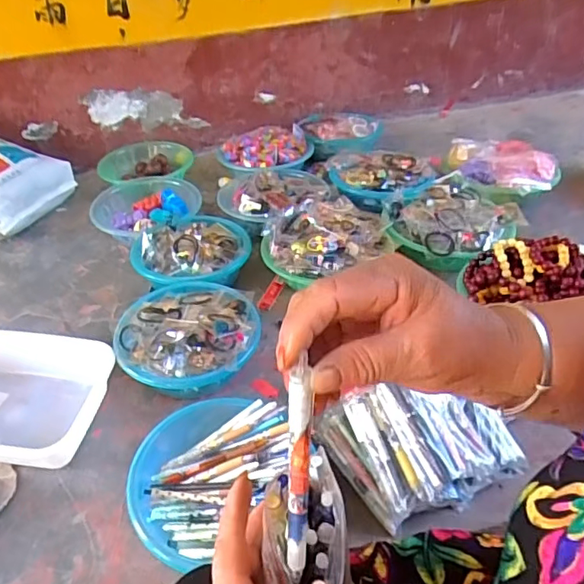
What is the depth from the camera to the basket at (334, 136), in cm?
140.6
